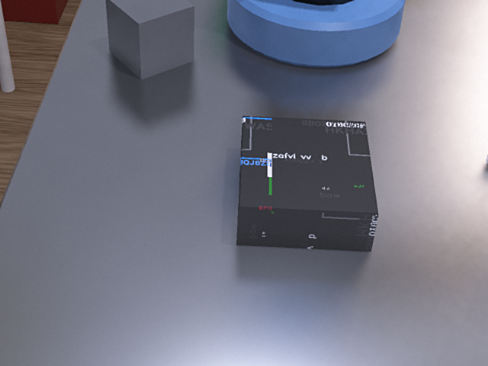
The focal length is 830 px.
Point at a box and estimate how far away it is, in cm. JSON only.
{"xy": [306, 184], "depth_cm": 44.0}
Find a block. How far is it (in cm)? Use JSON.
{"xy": [151, 34], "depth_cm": 54.1}
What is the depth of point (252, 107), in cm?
53.9
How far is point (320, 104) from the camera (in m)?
0.544
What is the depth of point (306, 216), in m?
0.428
